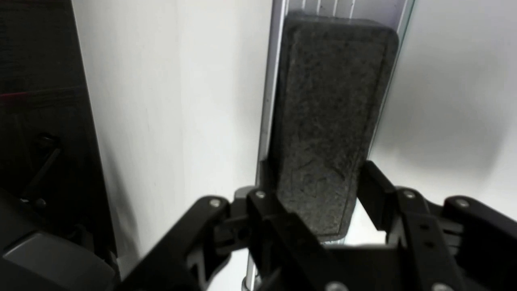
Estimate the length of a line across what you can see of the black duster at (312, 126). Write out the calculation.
Physical size ≈ 5.0 cm
Edges: (274, 122), (372, 134)
Size in pixels = √((372 - 274)² + (134 - 122)²) = 99 px
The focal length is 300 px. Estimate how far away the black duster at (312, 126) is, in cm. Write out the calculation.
Depth = focal length × physical size / size in pixels = 300 × 5.0 / 99 = 15.2 cm
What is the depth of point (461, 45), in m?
0.14
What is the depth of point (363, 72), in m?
0.14
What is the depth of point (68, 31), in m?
0.94
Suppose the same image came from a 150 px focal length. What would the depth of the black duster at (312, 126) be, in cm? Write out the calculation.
Depth = focal length × physical size / size in pixels = 150 × 5.0 / 99 = 7.6 cm
